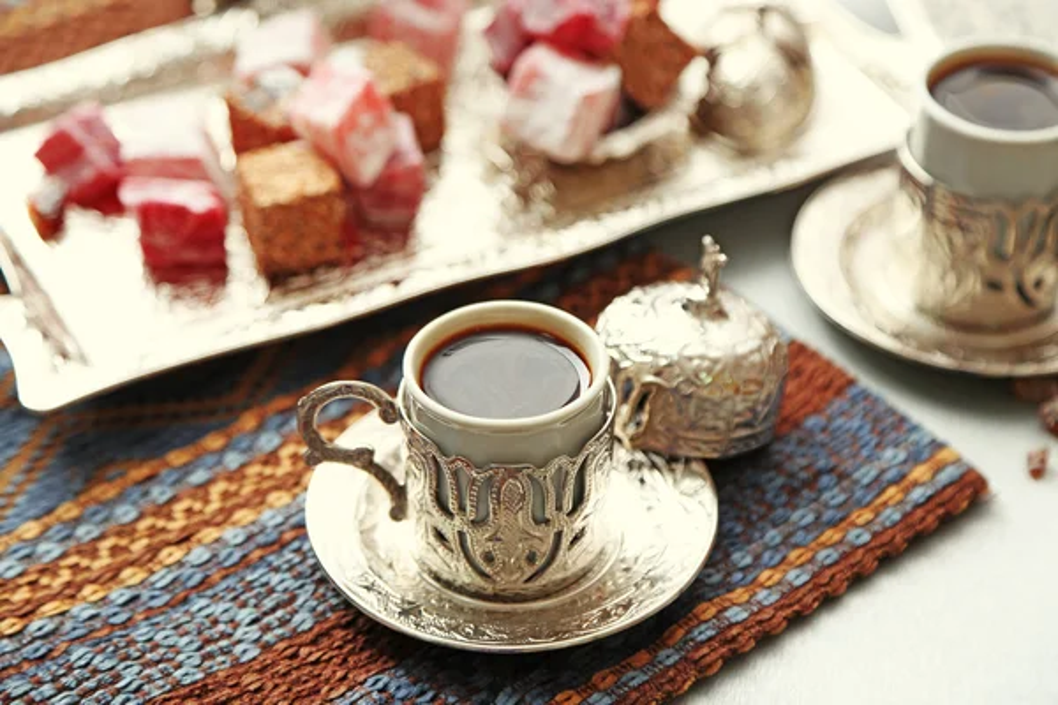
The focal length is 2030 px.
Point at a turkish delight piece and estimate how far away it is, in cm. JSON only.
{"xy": [293, 208], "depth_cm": 70.8}
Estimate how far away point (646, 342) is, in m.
0.630
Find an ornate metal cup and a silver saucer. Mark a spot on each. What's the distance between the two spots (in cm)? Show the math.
Ornate metal cup: at (492, 467), depth ≈ 56.4 cm
Silver saucer: at (559, 621), depth ≈ 58.5 cm
Offset across the image ≈ 4.9 cm
Depth offset = 58.5 - 56.4 = 2.1 cm
Total distance = sqrt(offset across the image^2 + depth offset^2) = sqrt(4.9^2 + 2.1^2) = 5.3 cm
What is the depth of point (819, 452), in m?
0.659
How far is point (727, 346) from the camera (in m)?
0.629
